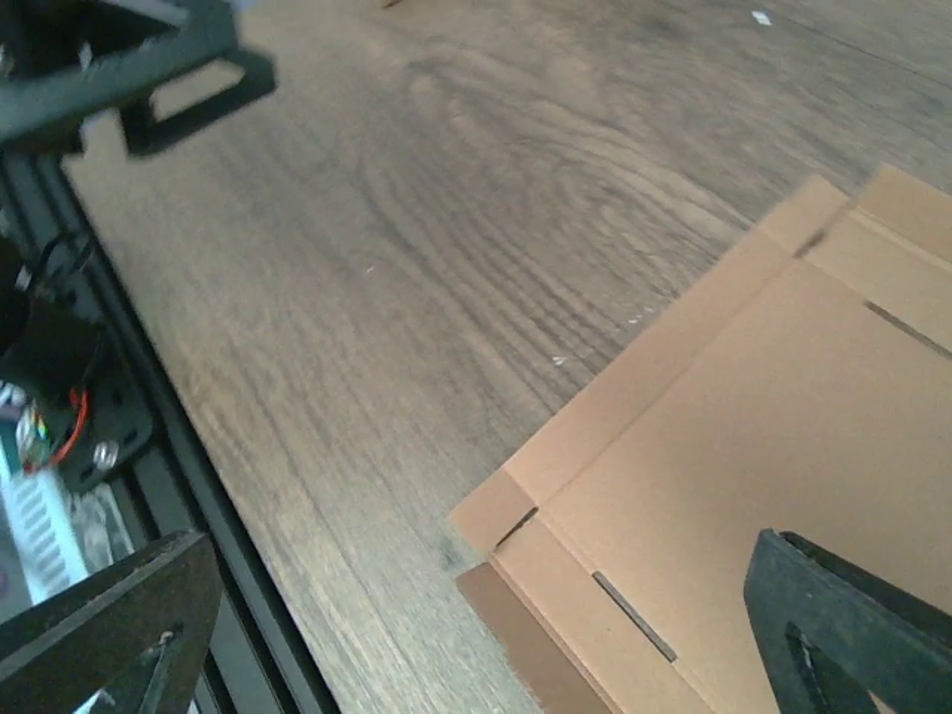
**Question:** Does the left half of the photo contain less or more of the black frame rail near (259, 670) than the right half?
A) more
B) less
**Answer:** A

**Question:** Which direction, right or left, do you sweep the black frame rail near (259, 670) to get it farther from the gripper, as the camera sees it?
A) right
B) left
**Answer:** B

